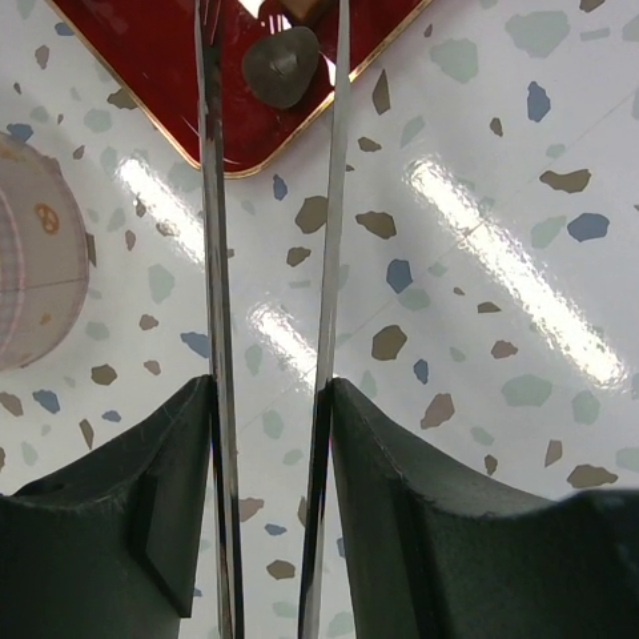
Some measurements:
What's the sideways correction so the jaws line up with the red tray located at (141,39)? Answer in a sentence. Answer: Taken left-right from the claw, the red tray located at (141,39) is located 63 mm left.
How far does the hand need to go straight ahead to be even with the red tray located at (141,39)? Answer in a sentence. Answer: Moving straight along its axis, the tool tip reaches the level of the red tray located at (141,39) after 185 mm.
